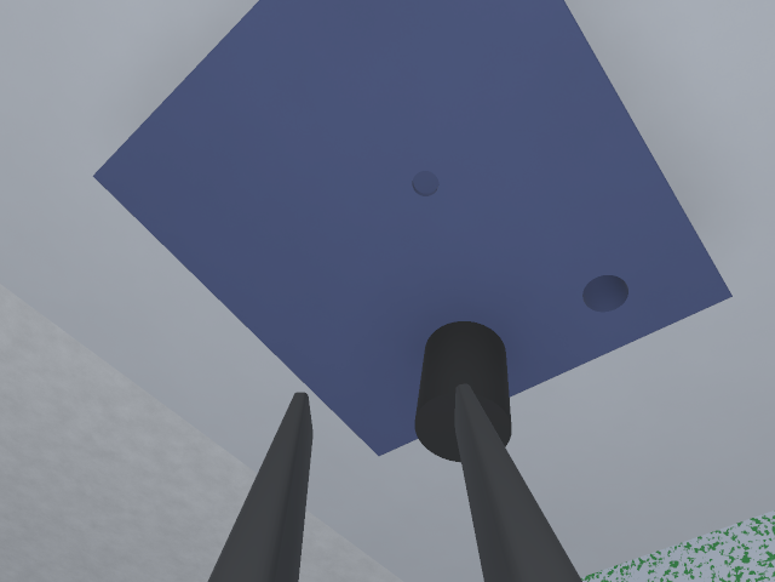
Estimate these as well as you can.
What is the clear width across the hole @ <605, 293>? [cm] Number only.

1.8

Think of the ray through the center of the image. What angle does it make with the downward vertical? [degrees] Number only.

32

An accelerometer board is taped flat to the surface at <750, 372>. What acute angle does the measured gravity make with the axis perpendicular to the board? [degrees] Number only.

0

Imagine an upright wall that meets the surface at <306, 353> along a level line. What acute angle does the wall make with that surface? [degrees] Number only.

90

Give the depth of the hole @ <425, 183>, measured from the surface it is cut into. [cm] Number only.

0.3

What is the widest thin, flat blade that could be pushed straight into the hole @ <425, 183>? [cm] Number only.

1.0

